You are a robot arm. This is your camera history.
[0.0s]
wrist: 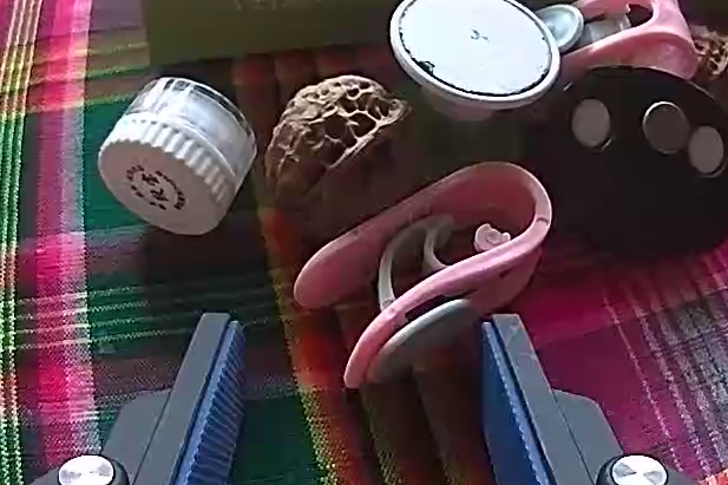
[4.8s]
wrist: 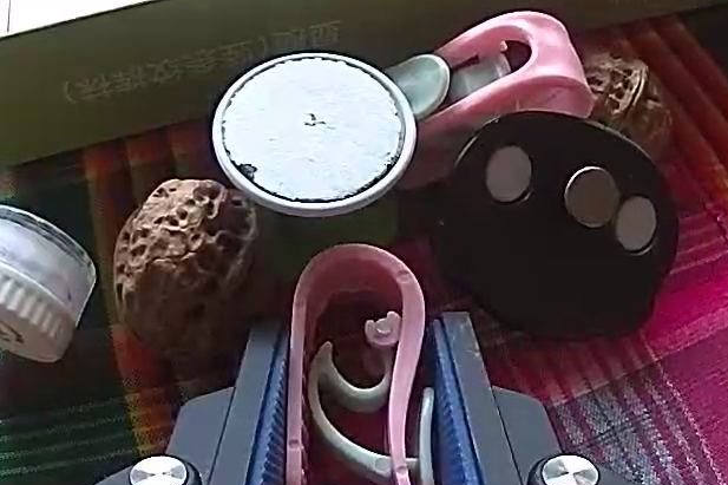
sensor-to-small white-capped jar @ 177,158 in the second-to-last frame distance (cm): 12.6
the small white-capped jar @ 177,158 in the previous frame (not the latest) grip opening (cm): 2.6
